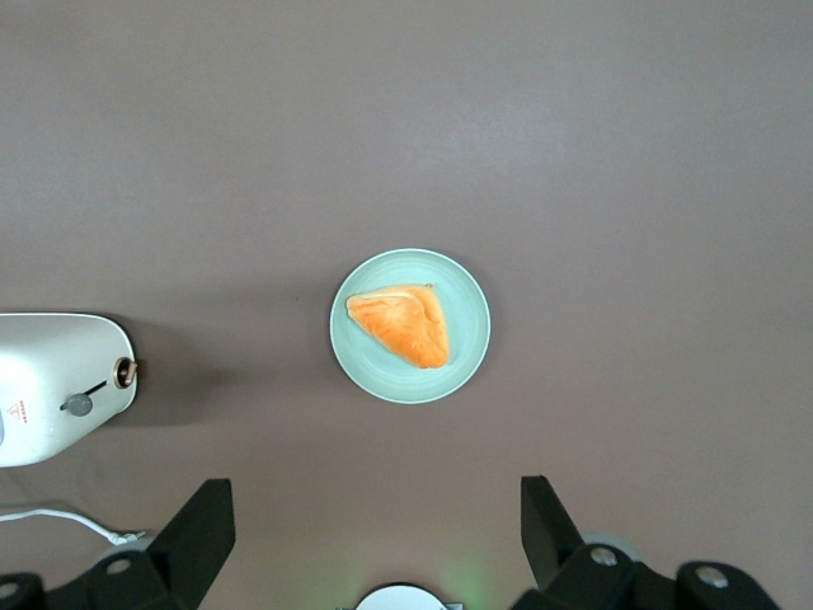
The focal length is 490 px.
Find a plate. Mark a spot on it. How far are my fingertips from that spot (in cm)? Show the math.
Where the fingertips would meet: pixel (381, 474), depth ≈ 15.5 cm
Plate: pixel (369, 362), depth ≈ 63.4 cm
Forward = object depth - fingertip depth = 63.4 - 15.5 = 47.9 cm
Right of the fingertips ≈ -4.6 cm
Down from the fingertips ≈ 2.0 cm
Straight-line distance = √(forward² + right² + down²) = √(47.9² + (-4.6)² + 2.0²) = 48.2 cm
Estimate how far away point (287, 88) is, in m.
0.577
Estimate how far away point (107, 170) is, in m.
0.594
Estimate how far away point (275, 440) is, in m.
0.668
